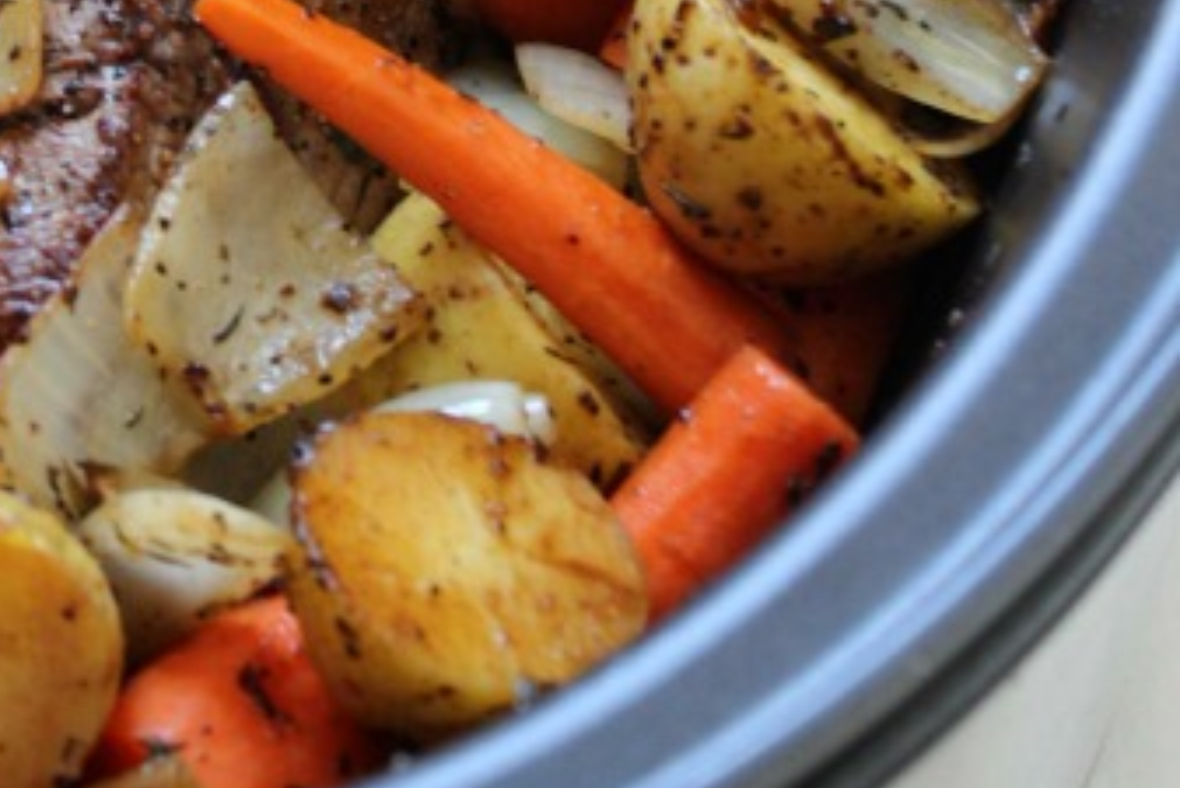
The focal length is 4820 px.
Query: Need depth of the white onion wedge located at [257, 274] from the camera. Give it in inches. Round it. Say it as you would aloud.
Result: twenty-five inches
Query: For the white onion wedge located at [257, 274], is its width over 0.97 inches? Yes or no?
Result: yes
